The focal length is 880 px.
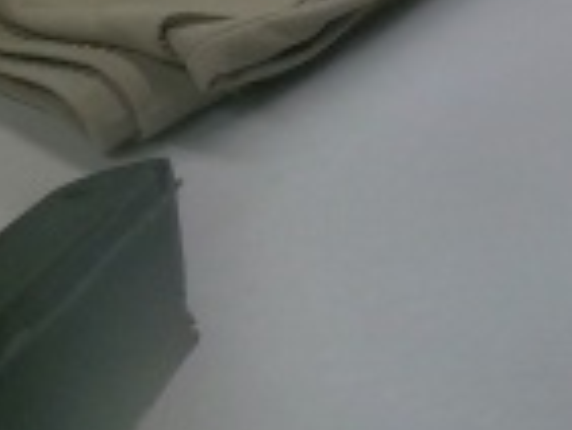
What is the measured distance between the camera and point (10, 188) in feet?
0.816

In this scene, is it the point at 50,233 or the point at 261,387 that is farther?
the point at 261,387

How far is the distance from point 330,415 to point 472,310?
3.6 cm

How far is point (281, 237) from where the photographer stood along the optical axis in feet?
0.696

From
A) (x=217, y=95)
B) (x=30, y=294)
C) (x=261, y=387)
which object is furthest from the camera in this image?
(x=217, y=95)

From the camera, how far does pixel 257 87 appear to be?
0.869 feet

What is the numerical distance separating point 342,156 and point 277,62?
41 mm

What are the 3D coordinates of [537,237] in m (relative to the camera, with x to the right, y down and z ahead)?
(0.057, 0.005, 0.194)

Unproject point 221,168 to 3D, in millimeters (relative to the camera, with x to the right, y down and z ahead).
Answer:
(-16, -12, 238)

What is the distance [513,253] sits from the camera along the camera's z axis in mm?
192

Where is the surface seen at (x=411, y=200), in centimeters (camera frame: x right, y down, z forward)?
(3.1, -0.3, 21.2)

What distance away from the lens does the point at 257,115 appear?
0.833 ft

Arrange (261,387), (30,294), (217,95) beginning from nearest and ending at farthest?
(30,294), (261,387), (217,95)

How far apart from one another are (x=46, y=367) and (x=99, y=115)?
0.574ft

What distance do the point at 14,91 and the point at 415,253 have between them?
133mm

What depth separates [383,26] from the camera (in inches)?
10.97

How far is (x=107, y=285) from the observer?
80mm

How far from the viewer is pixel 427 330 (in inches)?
7.13

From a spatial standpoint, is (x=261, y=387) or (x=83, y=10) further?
(x=83, y=10)

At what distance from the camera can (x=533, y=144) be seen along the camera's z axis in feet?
0.718

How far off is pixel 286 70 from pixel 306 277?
0.087 meters

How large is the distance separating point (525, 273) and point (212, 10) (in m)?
0.147
